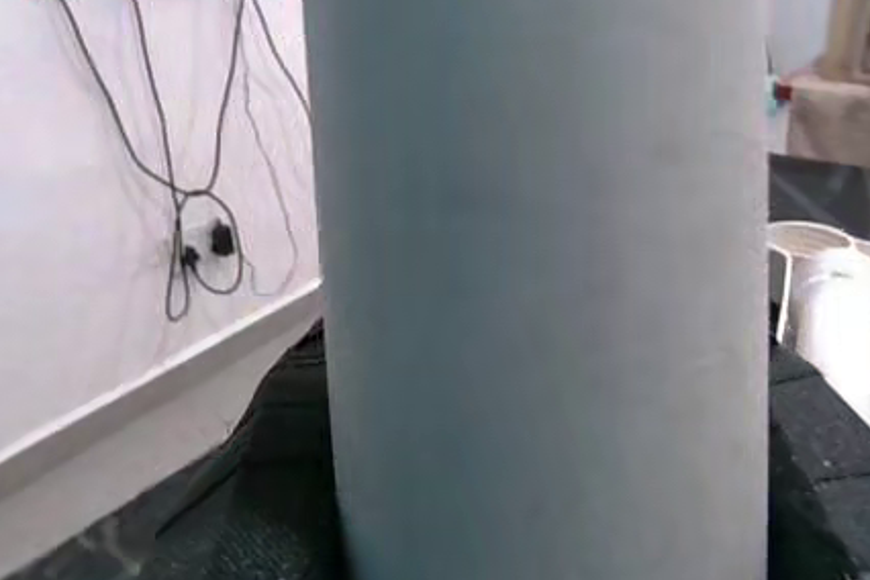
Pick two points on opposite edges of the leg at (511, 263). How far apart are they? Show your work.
Actual span ≈ 3.5 cm
Edge pixels: (323, 265), (764, 261)
Apparent span = sqrt((764 - 323)^2 + (265 - 261)^2) = 441 px
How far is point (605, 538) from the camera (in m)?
0.06
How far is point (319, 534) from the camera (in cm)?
6.4
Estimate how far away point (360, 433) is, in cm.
6.4
